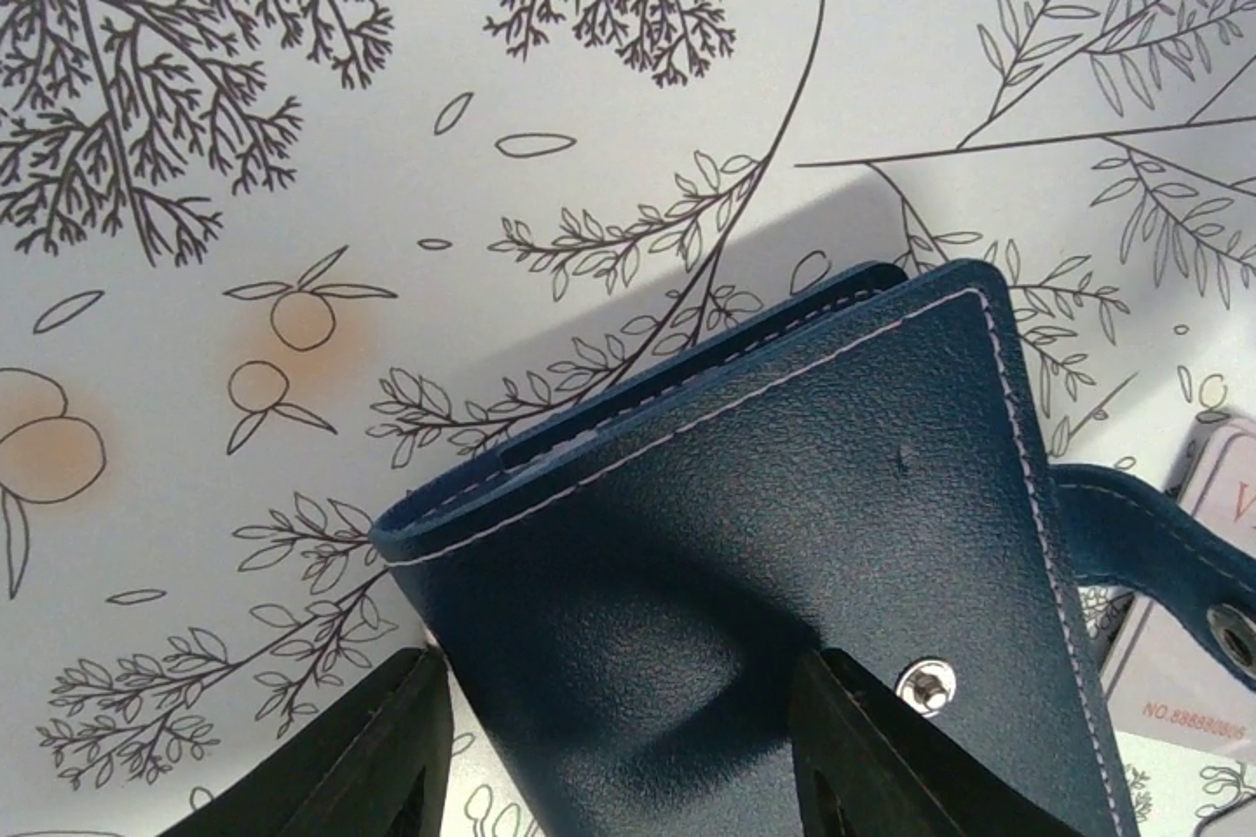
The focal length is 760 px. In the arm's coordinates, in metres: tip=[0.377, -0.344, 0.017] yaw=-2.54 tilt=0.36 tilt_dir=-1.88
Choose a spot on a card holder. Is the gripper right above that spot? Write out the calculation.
Card holder: pixel (771, 523)
Where the gripper would land: (623, 689)
Offset right in the image: about 0.017 m
Offset up in the image: about 0.023 m
Image right, in the arm's axes = (cos(yaw), sin(yaw)) = (cos(-2.54), sin(-2.54)) = (-0.824, -0.566)
Image up, in the arm's axes = (-sin(yaw), cos(yaw)) = (0.566, -0.824)
Move = offset right * image right + offset up * image up = 0.017 * (-0.824, -0.566) + 0.023 * (0.566, -0.824) = (-0.001, -0.029) m
Target = tip + move = (0.377, -0.344) + (-0.001, -0.029) = (0.376, -0.373) m
Distance to move = sqrt((-0.001)^2 + (-0.029)^2) = 0.029 m
Lined up (within 0.02 m)? 0.029 >= 0.02, so no
